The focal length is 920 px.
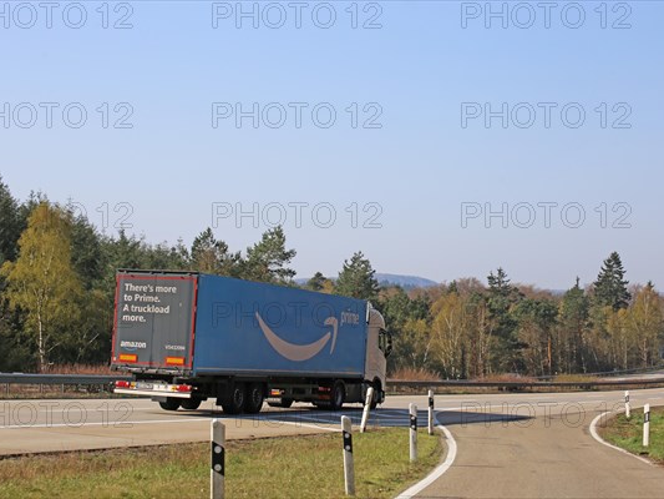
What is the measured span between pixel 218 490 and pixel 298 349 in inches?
740

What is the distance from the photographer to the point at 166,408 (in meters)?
25.2

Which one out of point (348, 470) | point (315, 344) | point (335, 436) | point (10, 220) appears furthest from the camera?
point (10, 220)

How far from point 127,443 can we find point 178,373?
19.6 feet

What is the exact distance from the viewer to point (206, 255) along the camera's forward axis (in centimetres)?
7652

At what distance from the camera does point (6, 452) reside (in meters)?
14.2

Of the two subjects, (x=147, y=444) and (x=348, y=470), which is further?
(x=147, y=444)

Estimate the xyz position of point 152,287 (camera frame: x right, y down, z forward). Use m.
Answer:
(-4.43, 0.94, 22.84)

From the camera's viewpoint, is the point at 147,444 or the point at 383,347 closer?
the point at 147,444

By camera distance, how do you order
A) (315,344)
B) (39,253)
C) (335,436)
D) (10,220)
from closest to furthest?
1. (335,436)
2. (315,344)
3. (39,253)
4. (10,220)

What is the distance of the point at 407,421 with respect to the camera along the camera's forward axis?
2706cm

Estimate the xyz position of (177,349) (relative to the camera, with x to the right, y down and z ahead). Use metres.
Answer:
(-3.76, 2.44, 22.51)

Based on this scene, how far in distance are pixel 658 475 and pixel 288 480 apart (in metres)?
6.03

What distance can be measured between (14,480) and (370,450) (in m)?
7.41

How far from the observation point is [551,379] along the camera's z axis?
7721cm

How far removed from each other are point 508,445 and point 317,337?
946 centimetres

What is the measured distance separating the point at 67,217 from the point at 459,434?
1992 inches

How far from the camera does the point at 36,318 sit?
5923 centimetres

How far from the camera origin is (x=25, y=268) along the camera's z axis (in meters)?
59.6

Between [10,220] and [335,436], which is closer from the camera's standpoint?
[335,436]

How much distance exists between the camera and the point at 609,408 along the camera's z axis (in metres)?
42.2

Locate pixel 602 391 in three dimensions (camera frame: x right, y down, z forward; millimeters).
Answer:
(19493, 10197, 66648)

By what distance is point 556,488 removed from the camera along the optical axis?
12174mm
